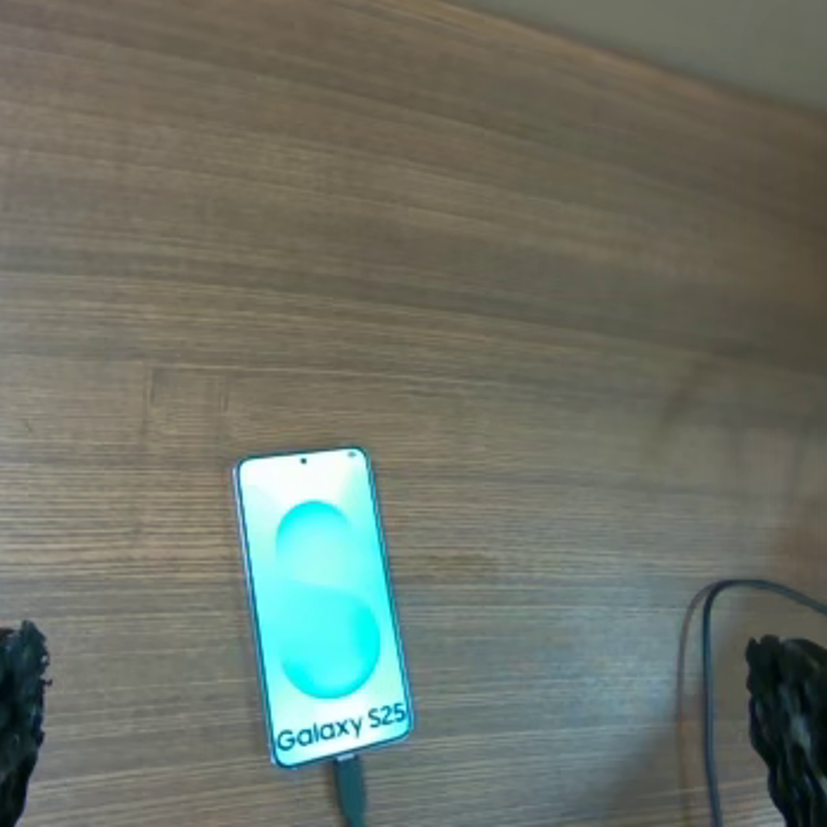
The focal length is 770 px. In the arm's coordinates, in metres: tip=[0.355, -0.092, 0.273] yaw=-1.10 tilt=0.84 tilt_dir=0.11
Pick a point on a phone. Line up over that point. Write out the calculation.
Phone: at (338, 699)
Going straight down, the gripper lands at: (169, 657)
Offset right in the image ≈ 0.079 m
Offset up in the image ≈ -0.018 m
Image right, in the arm's axes = (cos(yaw), sin(yaw)) = (cos(-1.10), sin(-1.10)) = (0.454, -0.891)
Image up, in the arm's axes = (-sin(yaw), cos(yaw)) = (0.891, 0.454)
Move = offset right · image right + offset up · image up = 0.079 · (0.454, -0.891) + (-0.018) · (0.891, 0.454) = (0.020, -0.079) m
Goal = tip + move = (0.355, -0.092) + (0.020, -0.079) = (0.375, -0.171) m
Distance to move = √(0.020² + (-0.079)²) = 0.081 m
Lined up to begin with (within 0.02 m)? 0.081 ≥ 0.02, so no
